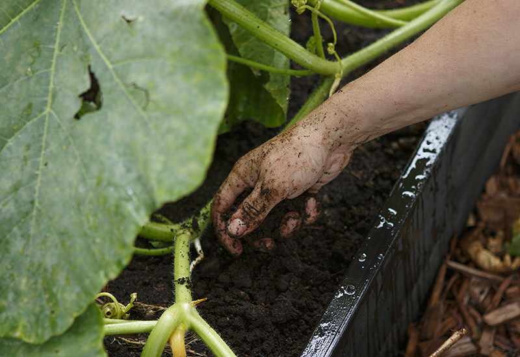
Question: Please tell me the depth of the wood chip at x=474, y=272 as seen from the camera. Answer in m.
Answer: 0.756 meters

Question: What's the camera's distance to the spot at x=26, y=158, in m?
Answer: 0.436 meters

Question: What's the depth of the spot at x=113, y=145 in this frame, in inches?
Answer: 16.3 inches

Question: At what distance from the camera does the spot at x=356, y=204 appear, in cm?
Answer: 69.2 centimeters

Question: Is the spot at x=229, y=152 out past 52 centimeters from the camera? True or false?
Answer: true

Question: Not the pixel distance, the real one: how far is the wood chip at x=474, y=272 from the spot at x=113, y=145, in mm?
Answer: 504 millimeters

